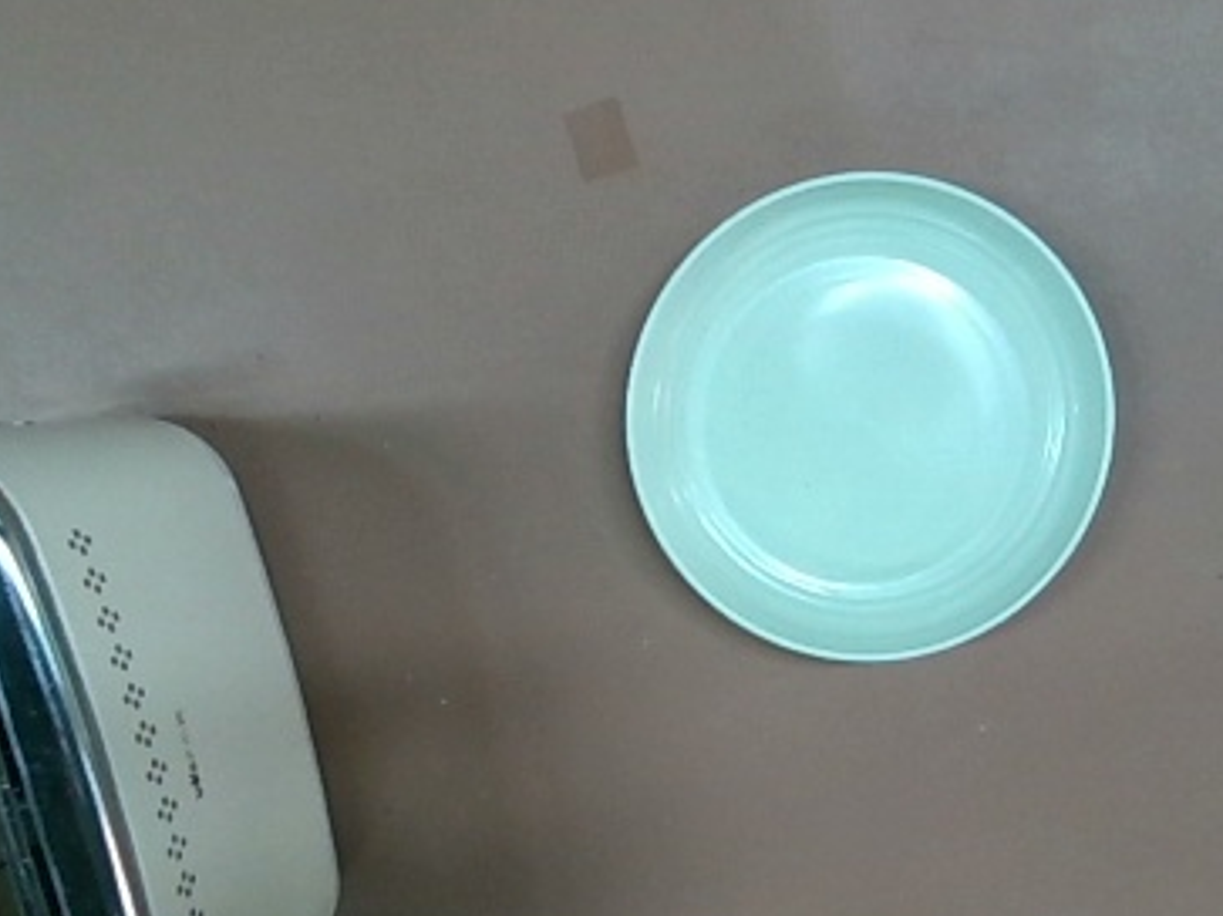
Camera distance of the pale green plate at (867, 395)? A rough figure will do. ~0.55m
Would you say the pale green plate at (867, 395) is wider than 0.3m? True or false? false
